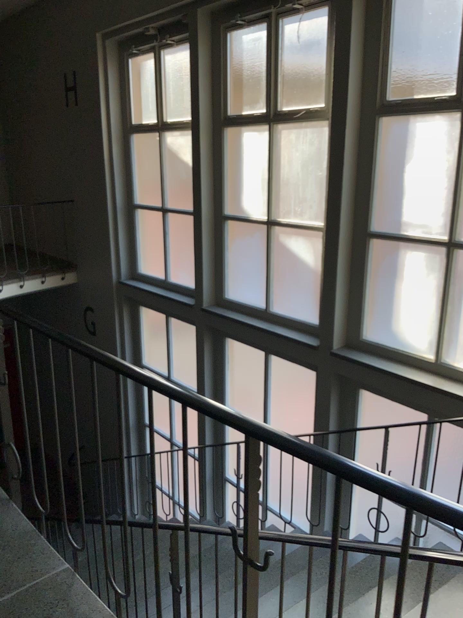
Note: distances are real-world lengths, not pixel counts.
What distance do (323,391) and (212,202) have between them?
204 centimetres

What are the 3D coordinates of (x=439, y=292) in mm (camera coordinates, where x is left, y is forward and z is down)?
(-1388, 3479, -101)

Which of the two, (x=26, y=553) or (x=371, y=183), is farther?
(x=371, y=183)

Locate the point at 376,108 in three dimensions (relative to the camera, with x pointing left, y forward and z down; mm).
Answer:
(-990, 3564, -1366)

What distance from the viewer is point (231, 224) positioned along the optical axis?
16.4 ft

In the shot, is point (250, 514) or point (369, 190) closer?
point (250, 514)

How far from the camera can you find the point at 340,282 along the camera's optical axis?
3.92 meters

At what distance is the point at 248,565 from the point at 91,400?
2.28 feet

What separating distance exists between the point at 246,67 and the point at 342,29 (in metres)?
1.18

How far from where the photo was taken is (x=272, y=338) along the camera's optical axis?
4.65m

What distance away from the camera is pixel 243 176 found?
4887 mm

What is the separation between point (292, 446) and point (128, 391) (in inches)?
21.7

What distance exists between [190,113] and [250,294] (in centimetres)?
181

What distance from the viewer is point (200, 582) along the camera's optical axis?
94.6 inches

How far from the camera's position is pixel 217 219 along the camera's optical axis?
495cm

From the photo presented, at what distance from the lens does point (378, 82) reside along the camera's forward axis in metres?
3.53

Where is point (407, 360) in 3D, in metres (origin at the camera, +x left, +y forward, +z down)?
(-1.26, 3.72, 0.38)

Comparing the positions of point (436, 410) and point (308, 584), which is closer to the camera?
point (308, 584)

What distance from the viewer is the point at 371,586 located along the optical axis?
3.06 m

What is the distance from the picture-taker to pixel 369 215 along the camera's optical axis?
12.4 ft

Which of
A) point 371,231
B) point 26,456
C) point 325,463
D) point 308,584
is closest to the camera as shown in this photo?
point 325,463

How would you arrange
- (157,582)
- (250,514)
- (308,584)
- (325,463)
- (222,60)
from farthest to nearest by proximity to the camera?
(222,60), (308,584), (157,582), (250,514), (325,463)

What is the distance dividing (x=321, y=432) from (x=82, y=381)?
3150 mm
